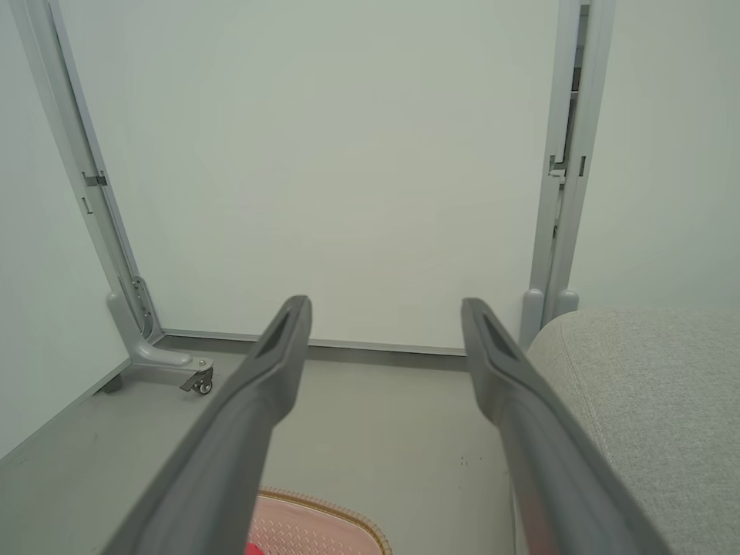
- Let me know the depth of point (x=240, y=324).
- 98.0 cm
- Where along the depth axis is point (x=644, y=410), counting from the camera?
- 32.3 cm
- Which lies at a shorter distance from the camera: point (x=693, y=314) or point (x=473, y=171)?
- point (x=693, y=314)
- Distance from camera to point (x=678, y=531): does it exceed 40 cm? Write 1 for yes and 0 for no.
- 0
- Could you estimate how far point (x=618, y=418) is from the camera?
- 32.7 cm
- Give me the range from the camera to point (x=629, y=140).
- 63.7 cm
